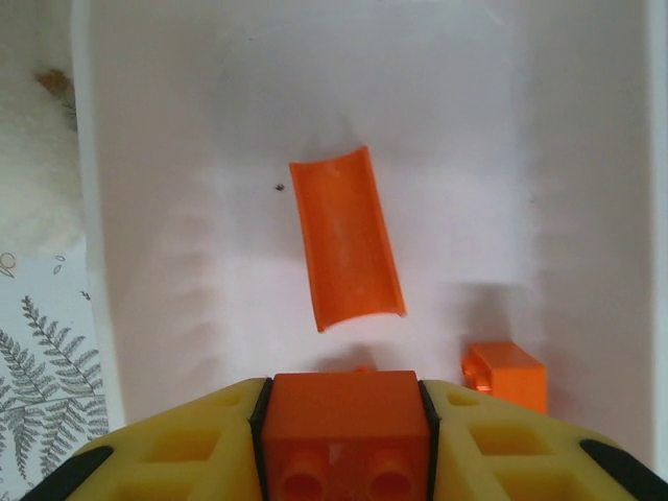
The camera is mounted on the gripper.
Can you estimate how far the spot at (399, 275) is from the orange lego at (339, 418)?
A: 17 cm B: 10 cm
B: 10 cm
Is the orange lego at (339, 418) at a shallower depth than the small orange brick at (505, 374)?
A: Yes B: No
A: Yes
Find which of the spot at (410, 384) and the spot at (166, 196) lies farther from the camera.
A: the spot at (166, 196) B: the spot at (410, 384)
A: the spot at (166, 196)
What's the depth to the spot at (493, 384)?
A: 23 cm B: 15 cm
B: 15 cm
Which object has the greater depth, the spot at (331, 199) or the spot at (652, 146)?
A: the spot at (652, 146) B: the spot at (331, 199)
B: the spot at (331, 199)
